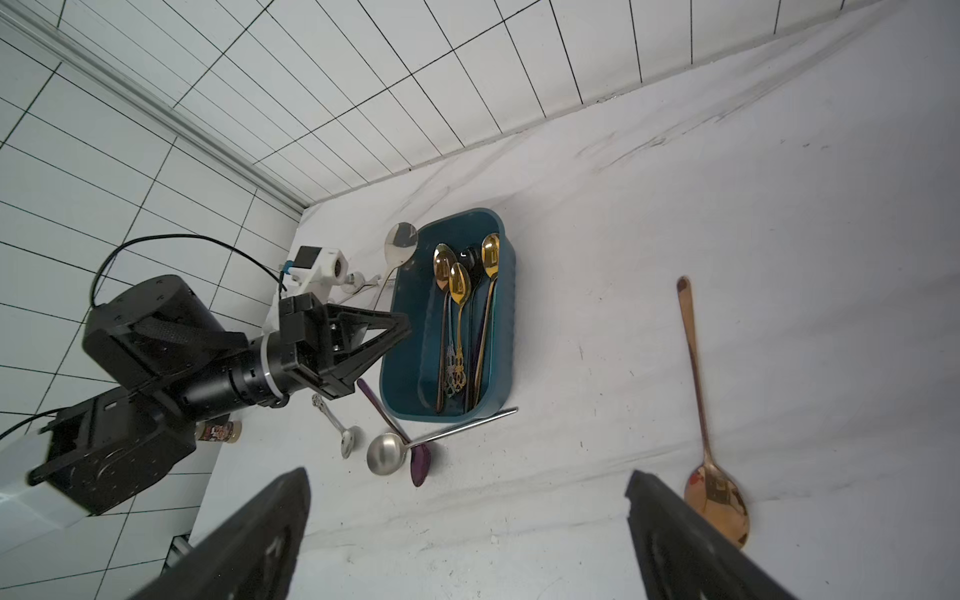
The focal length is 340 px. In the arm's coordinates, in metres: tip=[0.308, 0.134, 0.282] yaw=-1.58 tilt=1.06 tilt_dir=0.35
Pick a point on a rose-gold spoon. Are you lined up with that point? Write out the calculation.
Rose-gold spoon: at (698, 395)
Where the gripper would land, going straight down: (625, 494)
Gap right in the image ≈ 0.073 m
Gap up in the image ≈ 0.071 m
Image right, in the arm's axes = (cos(yaw), sin(yaw)) = (cos(-1.58), sin(-1.58)) = (-0.009, -1.000)
Image up, in the arm's axes = (-sin(yaw), cos(yaw)) = (1.000, -0.009)
Move = gap right · image right + gap up · image up = 0.073 · (-0.009, -1.000) + 0.071 · (1.000, -0.009) = (0.070, -0.074) m
Target = tip + move = (0.308, 0.134) + (0.070, -0.074) = (0.378, 0.060) m
Distance to move = √(0.070² + (-0.074)²) = 0.102 m
Lined up (within 0.02 m)? 0.102 ≥ 0.02, so no
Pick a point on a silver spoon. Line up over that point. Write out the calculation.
Silver spoon: at (400, 243)
Where the gripper would land, going straight down: (625, 494)
Gap right in the image ≈ -0.192 m
Gap up in the image ≈ 0.252 m
Image right, in the arm's axes = (cos(yaw), sin(yaw)) = (cos(-1.58), sin(-1.58)) = (-0.009, -1.000)
Image up, in the arm's axes = (-sin(yaw), cos(yaw)) = (1.000, -0.009)
Move = gap right · image right + gap up · image up = -0.192 · (-0.009, -1.000) + 0.252 · (1.000, -0.009) = (0.254, 0.190) m
Target = tip + move = (0.308, 0.134) + (0.254, 0.190) = (0.562, 0.324) m
Distance to move = √(0.254² + 0.190²) = 0.317 m
Lined up to begin with (within 0.02 m)? 0.317 ≥ 0.02, so no
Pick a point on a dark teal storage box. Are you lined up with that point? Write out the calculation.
Dark teal storage box: at (501, 321)
Where the gripper would land, going straight down: (625, 494)
Gap right in the image ≈ -0.085 m
Gap up in the image ≈ 0.151 m
Image right, in the arm's axes = (cos(yaw), sin(yaw)) = (cos(-1.58), sin(-1.58)) = (-0.009, -1.000)
Image up, in the arm's axes = (-sin(yaw), cos(yaw)) = (1.000, -0.009)
Move = gap right · image right + gap up · image up = -0.085 · (-0.009, -1.000) + 0.151 · (1.000, -0.009) = (0.152, 0.084) m
Target = tip + move = (0.308, 0.134) + (0.152, 0.084) = (0.460, 0.218) m
Distance to move = √(0.152² + 0.084²) = 0.174 m
Lined up (within 0.02 m)? 0.174 ≥ 0.02, so no
